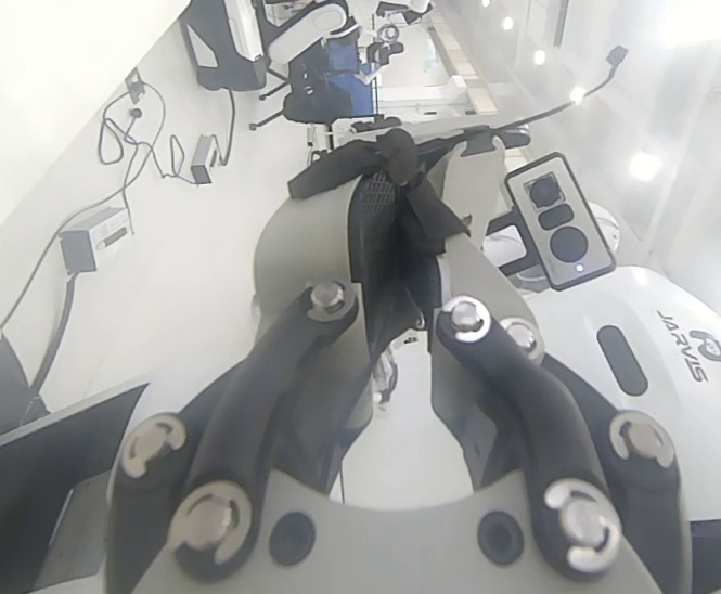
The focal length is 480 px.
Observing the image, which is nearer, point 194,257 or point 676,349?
point 676,349

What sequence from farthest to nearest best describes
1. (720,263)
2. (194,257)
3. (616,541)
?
(720,263), (194,257), (616,541)

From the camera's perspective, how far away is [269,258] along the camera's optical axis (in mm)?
126

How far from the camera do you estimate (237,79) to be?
2.114 meters

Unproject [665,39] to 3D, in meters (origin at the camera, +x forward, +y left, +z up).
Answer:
(3.815, -2.824, 2.371)

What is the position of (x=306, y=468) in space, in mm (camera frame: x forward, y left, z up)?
(92, 8, -27)

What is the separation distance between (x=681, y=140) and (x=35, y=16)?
5.034 metres

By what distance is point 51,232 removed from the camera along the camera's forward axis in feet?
4.280

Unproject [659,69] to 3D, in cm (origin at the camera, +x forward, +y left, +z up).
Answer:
(402.8, -288.1, 217.4)

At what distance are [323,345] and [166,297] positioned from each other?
71.93 inches

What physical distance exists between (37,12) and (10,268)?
99.9 centimetres

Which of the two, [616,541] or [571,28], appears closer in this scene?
[616,541]

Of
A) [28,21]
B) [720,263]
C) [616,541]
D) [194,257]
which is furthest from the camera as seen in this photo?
[720,263]

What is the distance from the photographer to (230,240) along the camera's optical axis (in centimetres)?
241.7

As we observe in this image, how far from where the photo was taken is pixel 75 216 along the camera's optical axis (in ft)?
4.558

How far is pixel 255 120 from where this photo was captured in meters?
2.922

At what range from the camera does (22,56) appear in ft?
1.034

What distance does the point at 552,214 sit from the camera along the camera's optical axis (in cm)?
23.7

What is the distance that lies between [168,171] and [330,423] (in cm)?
206.4

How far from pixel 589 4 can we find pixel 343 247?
637.1 centimetres

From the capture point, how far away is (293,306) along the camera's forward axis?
4.07 inches

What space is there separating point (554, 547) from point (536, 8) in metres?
7.483

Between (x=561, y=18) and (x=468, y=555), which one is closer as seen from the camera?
(x=468, y=555)
